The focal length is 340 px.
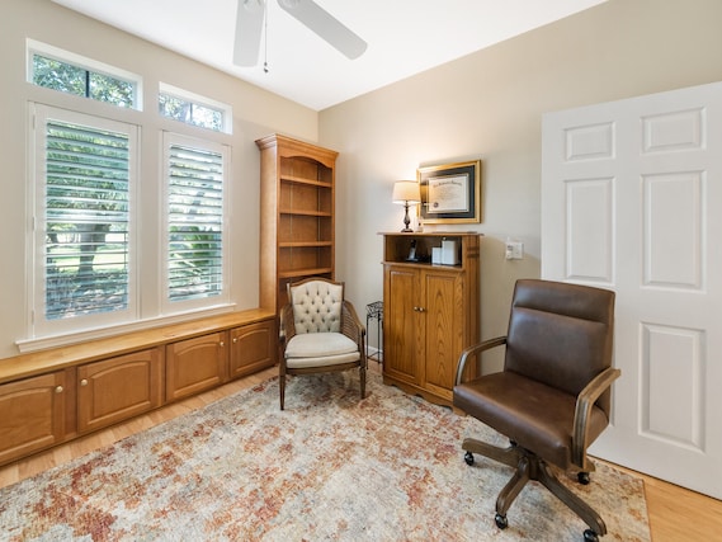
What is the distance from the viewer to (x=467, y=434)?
2289 mm

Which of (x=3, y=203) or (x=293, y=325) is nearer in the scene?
(x=3, y=203)

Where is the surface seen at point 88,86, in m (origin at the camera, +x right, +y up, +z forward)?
(-2.07, 1.40, 2.66)

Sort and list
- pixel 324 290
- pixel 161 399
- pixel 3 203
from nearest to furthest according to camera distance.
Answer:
pixel 3 203, pixel 161 399, pixel 324 290

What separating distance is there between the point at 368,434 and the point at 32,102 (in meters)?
3.19

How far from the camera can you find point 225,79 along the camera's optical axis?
338 centimetres

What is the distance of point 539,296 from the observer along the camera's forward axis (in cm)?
197

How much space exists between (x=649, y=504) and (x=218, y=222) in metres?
3.75

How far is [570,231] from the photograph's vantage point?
6.84 feet

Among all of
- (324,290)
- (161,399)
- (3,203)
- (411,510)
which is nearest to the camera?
(411,510)

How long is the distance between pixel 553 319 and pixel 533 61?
78.5 inches

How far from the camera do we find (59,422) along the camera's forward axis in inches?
88.6

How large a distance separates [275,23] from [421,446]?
3169mm

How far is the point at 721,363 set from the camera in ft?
5.41

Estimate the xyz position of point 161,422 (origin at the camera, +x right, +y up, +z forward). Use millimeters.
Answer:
(-1470, -1119, 2568)

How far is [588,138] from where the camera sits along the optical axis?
6.56 feet

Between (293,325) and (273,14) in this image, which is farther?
(293,325)

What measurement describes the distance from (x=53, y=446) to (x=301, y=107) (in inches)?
149

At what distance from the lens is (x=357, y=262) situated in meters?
3.91

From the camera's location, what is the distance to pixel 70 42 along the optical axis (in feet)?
8.25

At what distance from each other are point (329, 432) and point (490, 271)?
69.6 inches

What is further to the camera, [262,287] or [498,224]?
[262,287]

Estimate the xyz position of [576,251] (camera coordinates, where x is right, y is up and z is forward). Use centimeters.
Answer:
(137, 12, 206)
